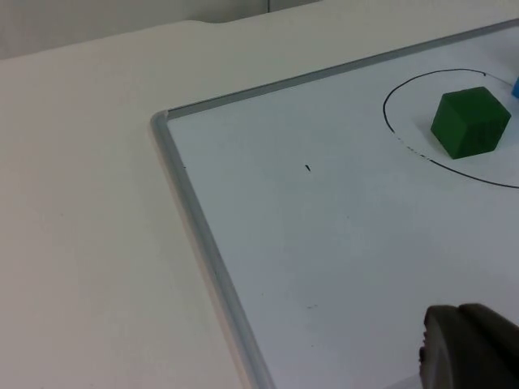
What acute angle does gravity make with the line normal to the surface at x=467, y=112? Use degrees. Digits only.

6

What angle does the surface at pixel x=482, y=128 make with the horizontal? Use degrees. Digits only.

89

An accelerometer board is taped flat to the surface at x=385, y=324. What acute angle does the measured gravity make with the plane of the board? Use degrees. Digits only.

90

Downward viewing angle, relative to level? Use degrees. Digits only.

48

